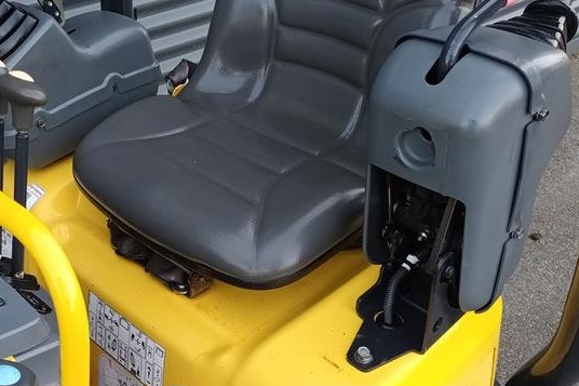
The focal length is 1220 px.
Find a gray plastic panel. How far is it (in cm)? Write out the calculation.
Position in the image: (473, 140)
Edges: (469, 38), (480, 307)
Size in pixels = √((480 − 469)² + (307 − 38)²) = 269 px
True size ≈ 31.8 cm
Distance from the camera = focal length × true size ÷ size in pixels = 1220 × 31.8 ÷ 269 = 144.2 cm
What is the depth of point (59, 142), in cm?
199.8
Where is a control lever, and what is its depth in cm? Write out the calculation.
Position in the image: (23, 122)
Edges: (21, 71), (21, 287)
Size in pixels = 287 − 71 = 216 px
True size ≈ 25.3 cm
Distance from the camera = focal length × true size ÷ size in pixels = 1220 × 25.3 ÷ 216 = 142.9 cm
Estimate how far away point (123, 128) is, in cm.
191.0
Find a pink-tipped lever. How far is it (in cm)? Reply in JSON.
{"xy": [481, 16], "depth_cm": 145.1}
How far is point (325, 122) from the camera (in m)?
1.922
